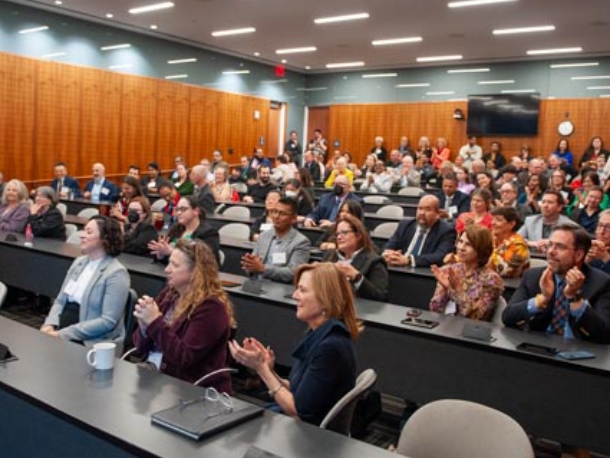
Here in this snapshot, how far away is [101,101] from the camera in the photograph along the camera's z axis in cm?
1248

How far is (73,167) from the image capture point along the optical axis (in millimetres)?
12182

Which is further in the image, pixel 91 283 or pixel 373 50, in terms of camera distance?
pixel 373 50

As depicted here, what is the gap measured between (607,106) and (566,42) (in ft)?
8.04

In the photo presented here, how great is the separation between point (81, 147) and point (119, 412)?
11.3 meters

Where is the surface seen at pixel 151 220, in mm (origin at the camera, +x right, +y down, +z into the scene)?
(-1414, -82, 5396)

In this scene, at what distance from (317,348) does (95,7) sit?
421 inches

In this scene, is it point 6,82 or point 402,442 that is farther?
point 6,82

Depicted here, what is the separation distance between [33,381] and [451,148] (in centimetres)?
1531

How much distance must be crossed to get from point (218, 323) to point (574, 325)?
6.06 feet

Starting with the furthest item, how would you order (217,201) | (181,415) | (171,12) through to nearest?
(171,12) → (217,201) → (181,415)

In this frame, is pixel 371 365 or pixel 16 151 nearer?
pixel 371 365

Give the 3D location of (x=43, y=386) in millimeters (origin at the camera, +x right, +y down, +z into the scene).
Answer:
(-944, 568, 2147)

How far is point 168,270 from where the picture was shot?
2.84 metres

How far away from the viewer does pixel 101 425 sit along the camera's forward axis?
1.85 m

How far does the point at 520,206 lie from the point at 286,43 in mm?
8126

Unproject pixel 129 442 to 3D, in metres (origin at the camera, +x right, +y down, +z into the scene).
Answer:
(-0.51, 0.62, 1.74)

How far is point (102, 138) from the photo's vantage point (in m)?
12.6

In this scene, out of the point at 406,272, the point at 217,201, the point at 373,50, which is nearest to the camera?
the point at 406,272

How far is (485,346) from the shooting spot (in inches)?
113

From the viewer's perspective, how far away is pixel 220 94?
15407mm

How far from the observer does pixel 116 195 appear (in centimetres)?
999

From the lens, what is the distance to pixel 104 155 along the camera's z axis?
1273 centimetres
